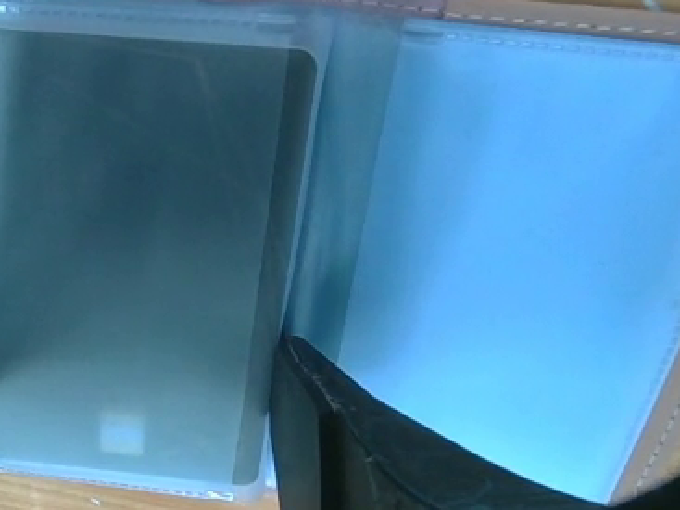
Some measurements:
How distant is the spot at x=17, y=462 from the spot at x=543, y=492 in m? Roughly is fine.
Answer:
0.11 meters
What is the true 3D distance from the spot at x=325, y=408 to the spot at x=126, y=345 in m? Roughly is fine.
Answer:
0.05 meters
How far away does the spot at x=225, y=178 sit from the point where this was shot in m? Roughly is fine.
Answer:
0.13 meters
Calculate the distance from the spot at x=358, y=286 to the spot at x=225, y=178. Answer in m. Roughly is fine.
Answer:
0.03 meters
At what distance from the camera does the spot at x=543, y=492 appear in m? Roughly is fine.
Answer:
0.08 meters
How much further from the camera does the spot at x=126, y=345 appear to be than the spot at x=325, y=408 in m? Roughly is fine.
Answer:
0.03 meters
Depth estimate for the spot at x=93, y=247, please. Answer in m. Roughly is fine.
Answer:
0.13 meters
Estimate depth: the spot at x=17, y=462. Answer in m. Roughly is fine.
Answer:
0.15 meters
